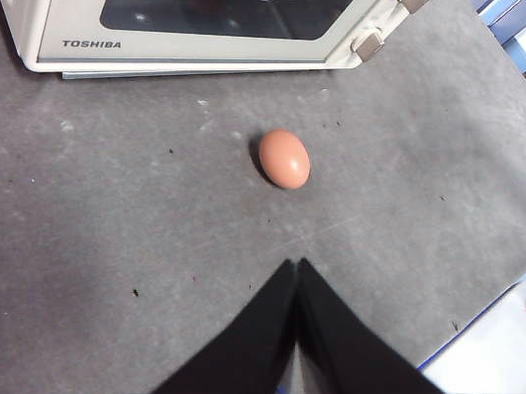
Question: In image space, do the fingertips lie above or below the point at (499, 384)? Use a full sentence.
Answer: The fingertips appear above the point at (499, 384) in the photo.

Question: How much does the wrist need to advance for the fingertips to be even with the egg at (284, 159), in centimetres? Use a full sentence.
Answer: The remaining forward travel before the fingers are even with the egg at (284, 159) is 27.5 centimetres.

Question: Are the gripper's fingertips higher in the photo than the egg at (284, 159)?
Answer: No.

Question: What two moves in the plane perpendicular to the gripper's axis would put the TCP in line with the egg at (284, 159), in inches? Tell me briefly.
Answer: Shift 0.5 inches left and 2.7 inches down.

